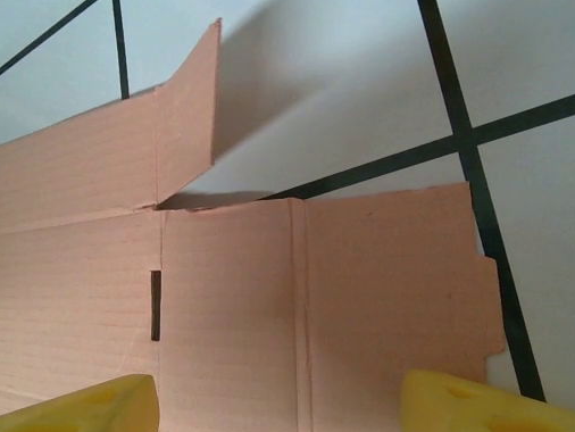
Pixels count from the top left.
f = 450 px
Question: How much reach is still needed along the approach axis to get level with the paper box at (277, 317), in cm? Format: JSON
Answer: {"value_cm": 2.4}

